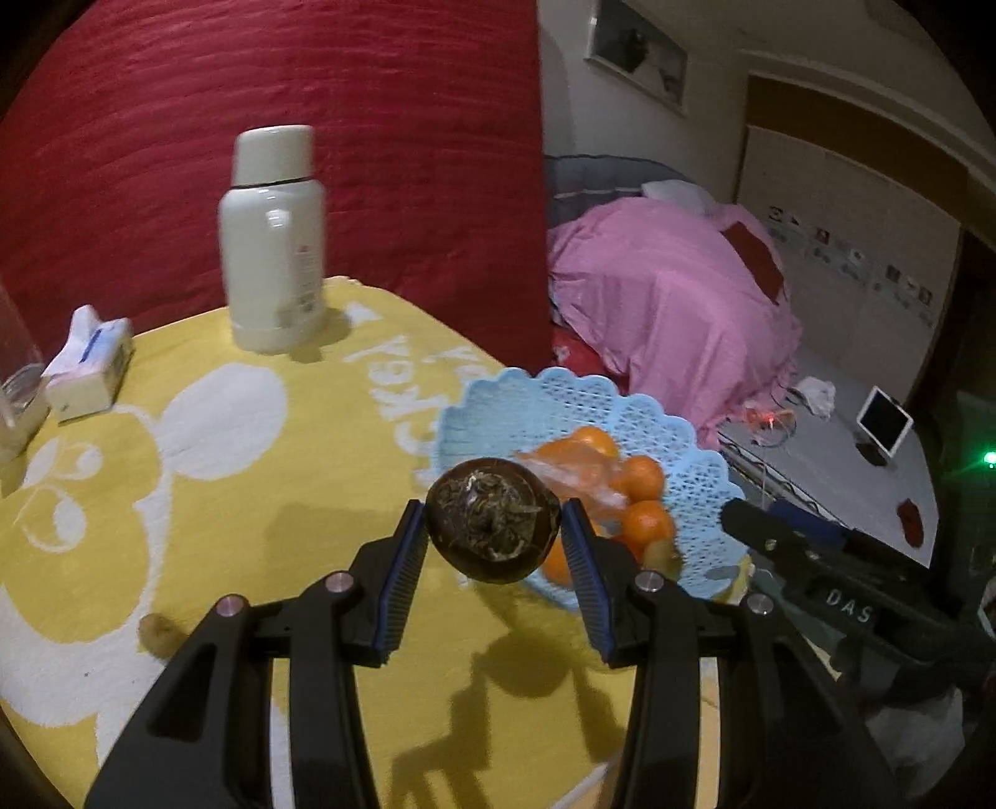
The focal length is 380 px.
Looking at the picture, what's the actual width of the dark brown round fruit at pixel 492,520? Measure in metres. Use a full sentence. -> Measured across, the dark brown round fruit at pixel 492,520 comes to 0.042 m.
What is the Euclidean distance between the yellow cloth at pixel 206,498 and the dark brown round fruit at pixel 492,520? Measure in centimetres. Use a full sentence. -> The segment joining the yellow cloth at pixel 206,498 and the dark brown round fruit at pixel 492,520 has a length of 23.1 cm.
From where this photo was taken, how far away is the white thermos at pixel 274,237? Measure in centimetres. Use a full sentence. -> The white thermos at pixel 274,237 appears at a camera distance of 28.0 cm.
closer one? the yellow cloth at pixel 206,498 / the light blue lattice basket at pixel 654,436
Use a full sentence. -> Measured from the camera, the closer of the yellow cloth at pixel 206,498 and the light blue lattice basket at pixel 654,436 is the yellow cloth.
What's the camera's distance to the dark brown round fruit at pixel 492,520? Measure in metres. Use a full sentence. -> Seen from the camera, the dark brown round fruit at pixel 492,520 lies at a depth of 0.109 m.
